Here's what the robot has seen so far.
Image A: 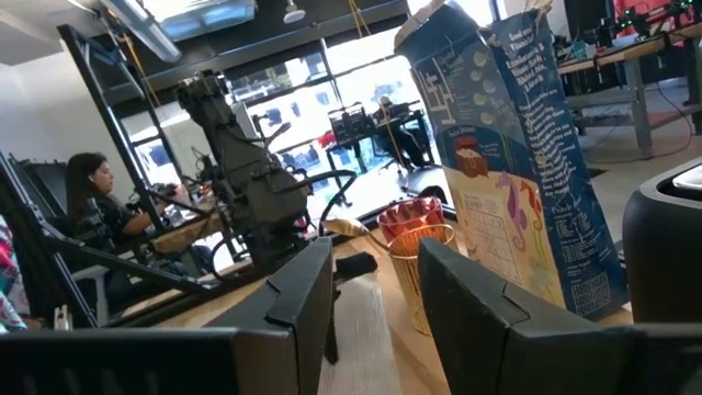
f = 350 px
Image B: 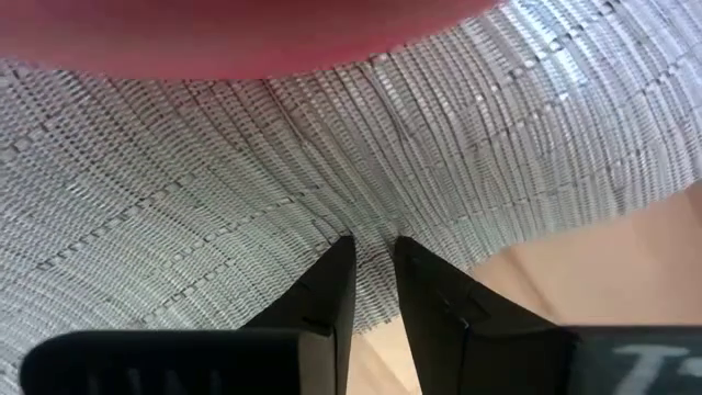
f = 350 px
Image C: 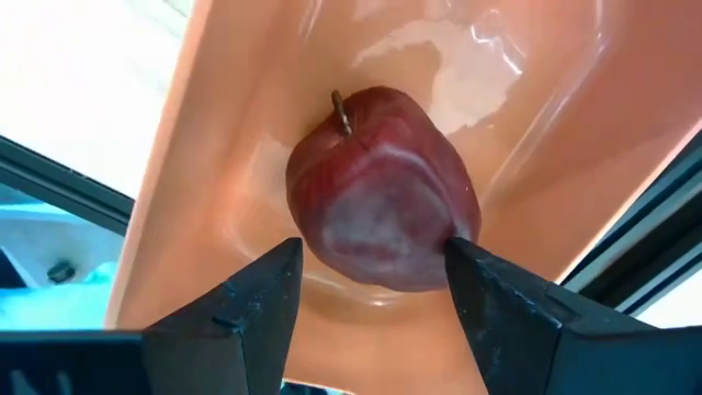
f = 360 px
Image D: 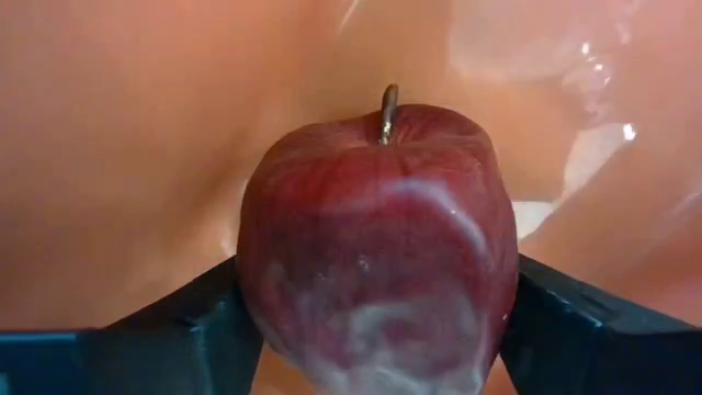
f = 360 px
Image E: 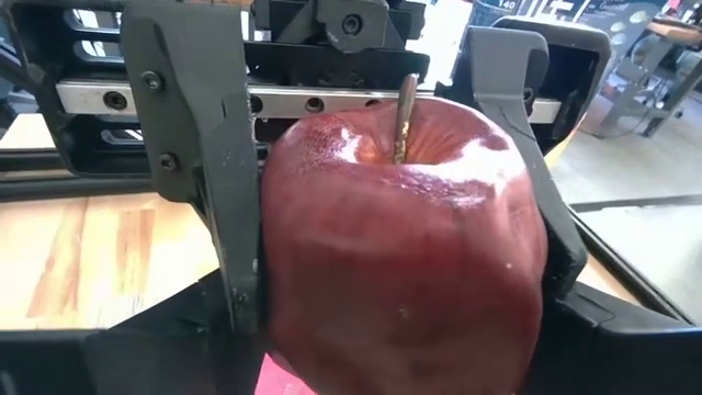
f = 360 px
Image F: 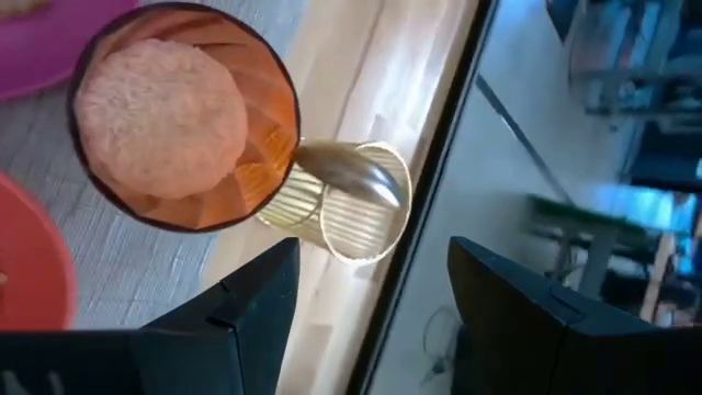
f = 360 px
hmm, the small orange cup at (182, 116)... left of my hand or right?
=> Left
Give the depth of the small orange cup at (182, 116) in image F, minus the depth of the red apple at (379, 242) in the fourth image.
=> 10.7cm
